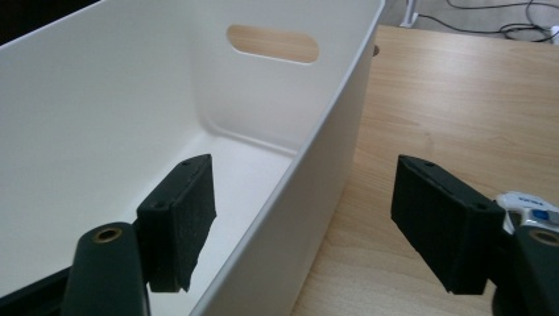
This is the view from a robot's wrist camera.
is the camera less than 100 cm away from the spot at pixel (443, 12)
no
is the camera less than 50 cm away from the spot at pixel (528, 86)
yes
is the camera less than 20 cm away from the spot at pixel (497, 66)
no
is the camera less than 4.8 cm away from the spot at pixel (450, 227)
no
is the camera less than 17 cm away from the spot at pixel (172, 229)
yes
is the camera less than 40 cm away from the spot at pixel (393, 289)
yes
